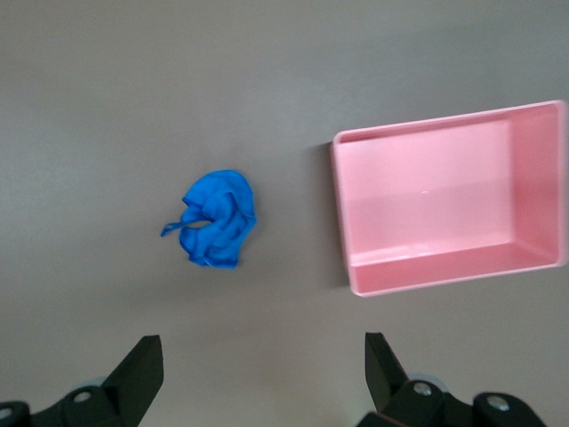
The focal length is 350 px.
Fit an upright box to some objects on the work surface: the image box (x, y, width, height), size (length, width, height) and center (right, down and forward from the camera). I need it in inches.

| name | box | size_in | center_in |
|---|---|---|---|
| blue cloth | [161, 170, 95, 99] | [6.2, 5.1, 1.4] | [-4.3, 0.3, 22.4] |
| pink plastic bin | [332, 101, 234, 195] | [13.4, 9.8, 3.2] | [9.9, -1.0, 21.5] |

